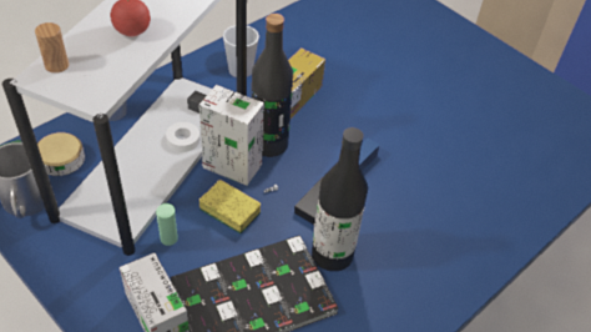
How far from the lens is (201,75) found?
1520mm

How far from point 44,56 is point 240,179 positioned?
17.24 inches

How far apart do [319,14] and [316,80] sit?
11.58 inches

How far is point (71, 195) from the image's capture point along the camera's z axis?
126.1 cm

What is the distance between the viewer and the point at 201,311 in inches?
43.83

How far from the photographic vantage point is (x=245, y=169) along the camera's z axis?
1.286 metres

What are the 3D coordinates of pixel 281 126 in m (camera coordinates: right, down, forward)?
(-0.027, -0.074, 1.316)

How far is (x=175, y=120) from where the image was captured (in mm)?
1404

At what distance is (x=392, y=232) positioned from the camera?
1.263m

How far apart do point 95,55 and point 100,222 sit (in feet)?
1.038

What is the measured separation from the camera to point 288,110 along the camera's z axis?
1303mm

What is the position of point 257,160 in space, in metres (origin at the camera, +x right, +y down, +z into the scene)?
(-0.072, -0.011, 1.320)

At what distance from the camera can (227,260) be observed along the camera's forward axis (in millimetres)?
1182

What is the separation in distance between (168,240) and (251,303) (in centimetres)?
19.2
